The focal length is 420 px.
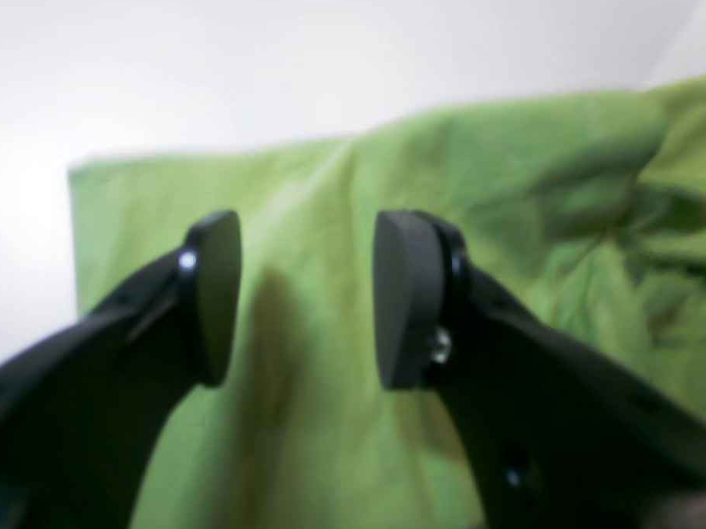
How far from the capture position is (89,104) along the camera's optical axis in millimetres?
159

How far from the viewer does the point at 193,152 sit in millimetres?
163

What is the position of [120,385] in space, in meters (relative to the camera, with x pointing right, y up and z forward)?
(-0.040, -0.021, 0.068)

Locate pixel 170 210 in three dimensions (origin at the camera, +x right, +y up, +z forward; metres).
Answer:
(-0.070, 0.021, 0.154)

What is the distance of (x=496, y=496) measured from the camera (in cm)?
8.1

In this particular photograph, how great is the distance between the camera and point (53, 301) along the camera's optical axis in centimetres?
14.0

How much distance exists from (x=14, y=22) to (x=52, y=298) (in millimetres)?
114

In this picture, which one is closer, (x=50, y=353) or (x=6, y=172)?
(x=50, y=353)

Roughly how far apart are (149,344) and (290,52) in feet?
0.535

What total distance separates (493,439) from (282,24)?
19.4cm

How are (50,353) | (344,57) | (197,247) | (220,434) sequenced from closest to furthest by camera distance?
(50,353), (197,247), (220,434), (344,57)

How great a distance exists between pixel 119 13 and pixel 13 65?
0.048 meters

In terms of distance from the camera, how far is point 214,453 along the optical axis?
5.28 inches

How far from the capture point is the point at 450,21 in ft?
0.721

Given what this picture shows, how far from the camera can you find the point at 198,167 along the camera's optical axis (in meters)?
0.159

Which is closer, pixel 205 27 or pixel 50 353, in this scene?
pixel 50 353

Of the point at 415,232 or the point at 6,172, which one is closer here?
the point at 415,232

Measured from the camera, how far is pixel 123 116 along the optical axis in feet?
0.532

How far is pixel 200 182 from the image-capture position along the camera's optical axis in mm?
157

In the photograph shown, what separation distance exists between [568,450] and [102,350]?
0.072 meters

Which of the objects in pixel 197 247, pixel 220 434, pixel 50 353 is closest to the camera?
pixel 50 353

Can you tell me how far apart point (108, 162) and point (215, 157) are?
4.0 centimetres

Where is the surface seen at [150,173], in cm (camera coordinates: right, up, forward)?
(-7.8, 3.5, 15.4)
